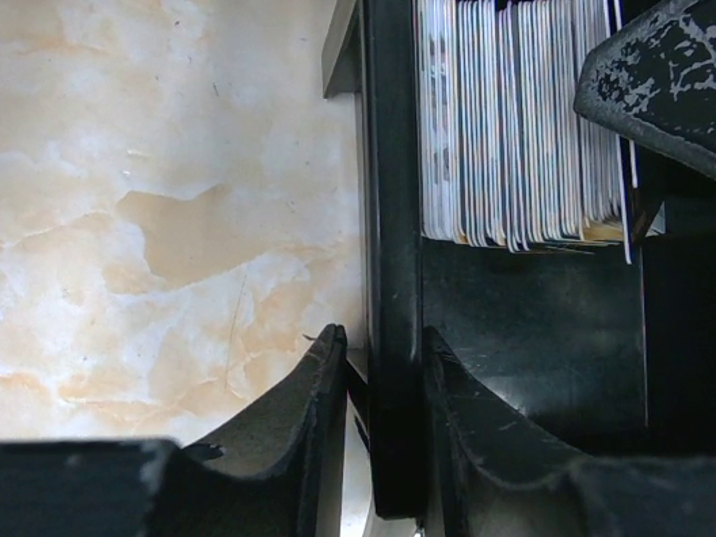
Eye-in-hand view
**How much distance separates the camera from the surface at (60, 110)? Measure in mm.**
About 168 mm.

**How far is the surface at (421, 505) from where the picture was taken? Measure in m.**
About 0.119 m.

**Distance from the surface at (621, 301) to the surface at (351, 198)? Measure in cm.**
About 9.8 cm, straight-line.

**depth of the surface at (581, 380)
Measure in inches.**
Around 7.6 in.

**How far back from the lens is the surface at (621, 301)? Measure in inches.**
7.7 in or so.

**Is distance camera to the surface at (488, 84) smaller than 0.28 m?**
Yes.

